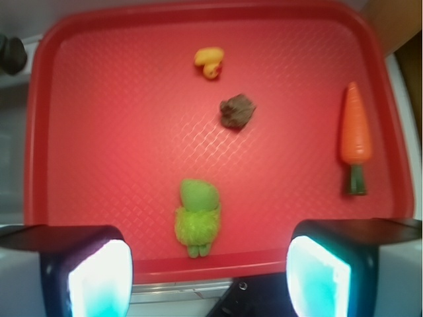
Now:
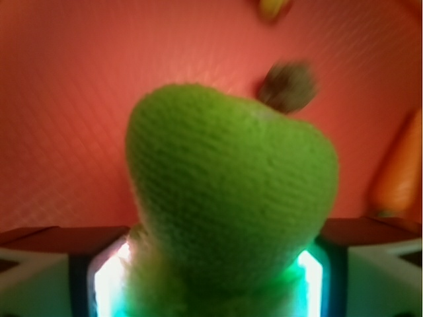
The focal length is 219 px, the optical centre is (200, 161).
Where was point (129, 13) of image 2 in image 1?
[135, 107]
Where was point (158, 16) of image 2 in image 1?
[150, 103]
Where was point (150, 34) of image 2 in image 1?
[149, 113]
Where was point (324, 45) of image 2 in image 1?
[254, 76]
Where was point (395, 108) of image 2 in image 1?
[328, 90]
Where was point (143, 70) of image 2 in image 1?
[151, 134]
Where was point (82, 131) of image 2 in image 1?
[128, 180]
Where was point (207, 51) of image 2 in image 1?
[184, 110]
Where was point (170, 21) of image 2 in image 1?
[157, 103]
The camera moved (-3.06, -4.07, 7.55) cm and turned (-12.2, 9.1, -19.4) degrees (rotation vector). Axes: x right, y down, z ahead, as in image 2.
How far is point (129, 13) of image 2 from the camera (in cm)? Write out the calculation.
Match in image 1: (135, 107)
Lens distortion: too large to triangulate
Estimated depth ≈ 13.0 cm
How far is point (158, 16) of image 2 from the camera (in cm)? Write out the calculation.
Match in image 1: (150, 103)
Lens distortion: too large to triangulate
Estimated depth ≈ 13.3 cm
